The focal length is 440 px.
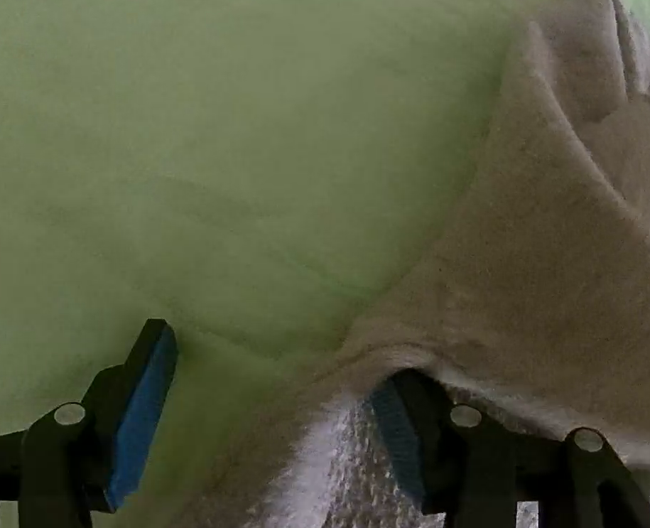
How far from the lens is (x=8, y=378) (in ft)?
0.34

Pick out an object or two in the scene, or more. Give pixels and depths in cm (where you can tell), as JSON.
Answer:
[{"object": "small beige knit garment", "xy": [558, 238]}, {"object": "green bed sheet", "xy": [131, 94], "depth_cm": 13.2}]

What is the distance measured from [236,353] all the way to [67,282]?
5.5 cm

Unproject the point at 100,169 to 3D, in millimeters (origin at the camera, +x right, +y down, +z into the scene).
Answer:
(-71, -29, 125)

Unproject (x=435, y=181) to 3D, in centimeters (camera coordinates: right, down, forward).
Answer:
(3.8, -2.7, 14.6)

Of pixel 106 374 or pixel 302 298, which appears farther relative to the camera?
pixel 302 298

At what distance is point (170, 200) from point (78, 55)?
71 mm

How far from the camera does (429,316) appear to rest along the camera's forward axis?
12.5cm

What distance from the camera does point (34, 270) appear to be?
11.5 cm

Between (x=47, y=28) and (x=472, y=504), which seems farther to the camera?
(x=47, y=28)

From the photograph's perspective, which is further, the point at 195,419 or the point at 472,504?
the point at 195,419

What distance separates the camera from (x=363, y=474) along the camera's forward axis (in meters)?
0.11

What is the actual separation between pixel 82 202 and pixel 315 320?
0.08 meters

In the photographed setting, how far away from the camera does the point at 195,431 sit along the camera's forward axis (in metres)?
0.11

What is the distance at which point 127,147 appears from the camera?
0.421 ft

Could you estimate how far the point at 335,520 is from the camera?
109mm

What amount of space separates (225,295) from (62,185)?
6.5 centimetres

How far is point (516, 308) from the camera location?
0.13 meters
